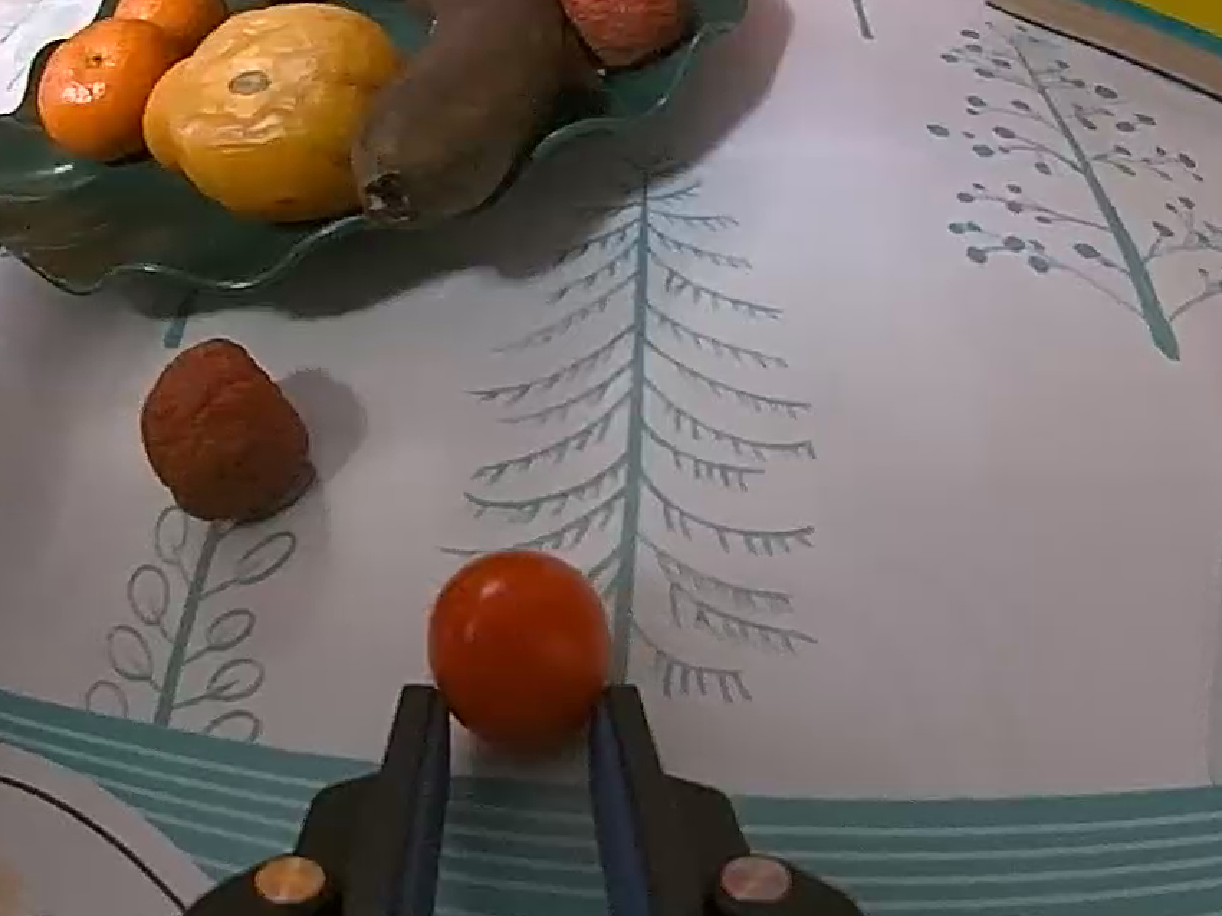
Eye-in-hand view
The smaller red tomato at pixel (516, 631) less wide than 1 centimetre? (yes/no) No.
